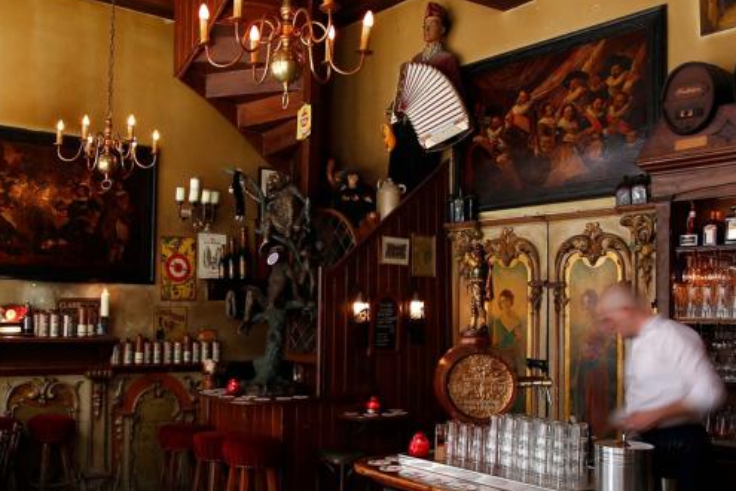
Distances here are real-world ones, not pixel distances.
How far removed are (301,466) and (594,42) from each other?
4255mm

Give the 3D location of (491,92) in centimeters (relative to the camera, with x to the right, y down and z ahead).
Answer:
(111, -139, 686)

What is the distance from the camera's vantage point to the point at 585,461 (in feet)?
11.4

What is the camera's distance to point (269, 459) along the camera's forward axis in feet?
17.6

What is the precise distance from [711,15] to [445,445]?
12.3 ft

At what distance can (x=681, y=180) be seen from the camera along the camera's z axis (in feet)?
16.9

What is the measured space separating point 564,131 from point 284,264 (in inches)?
107

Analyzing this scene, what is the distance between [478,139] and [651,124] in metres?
1.63

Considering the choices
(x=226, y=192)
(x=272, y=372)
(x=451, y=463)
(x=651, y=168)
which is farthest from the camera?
(x=226, y=192)

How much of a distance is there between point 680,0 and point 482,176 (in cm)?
207

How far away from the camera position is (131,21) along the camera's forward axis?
761 cm

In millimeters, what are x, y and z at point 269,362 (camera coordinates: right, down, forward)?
(-930, 1096, 6491)

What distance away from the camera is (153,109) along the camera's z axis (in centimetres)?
764

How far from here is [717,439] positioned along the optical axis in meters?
4.87

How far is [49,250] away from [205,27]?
13.2ft

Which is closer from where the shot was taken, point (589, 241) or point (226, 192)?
point (589, 241)

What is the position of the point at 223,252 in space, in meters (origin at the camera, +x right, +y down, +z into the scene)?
(-1.66, 0.08, 7.97)

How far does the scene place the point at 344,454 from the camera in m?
5.66

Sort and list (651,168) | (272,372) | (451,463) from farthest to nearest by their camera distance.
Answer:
(272,372) → (651,168) → (451,463)

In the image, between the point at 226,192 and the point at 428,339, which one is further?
the point at 226,192

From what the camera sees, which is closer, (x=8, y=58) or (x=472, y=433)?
(x=472, y=433)

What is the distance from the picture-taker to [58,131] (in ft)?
20.5

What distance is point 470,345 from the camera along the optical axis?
13.5 ft
